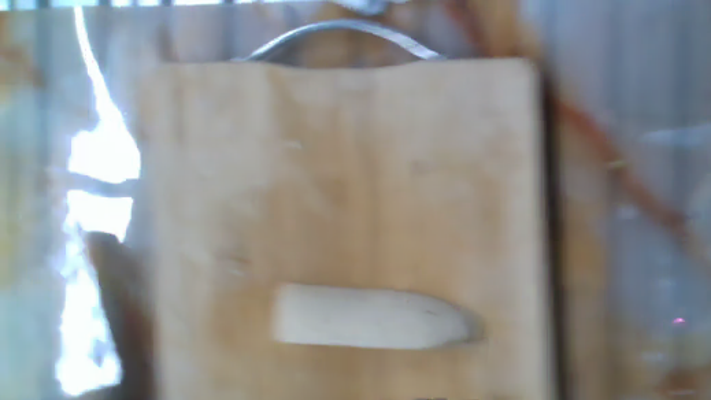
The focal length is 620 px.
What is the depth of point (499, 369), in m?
0.370
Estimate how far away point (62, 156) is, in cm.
39.3
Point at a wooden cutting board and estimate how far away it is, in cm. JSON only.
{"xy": [348, 178], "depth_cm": 37.1}
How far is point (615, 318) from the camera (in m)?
0.385
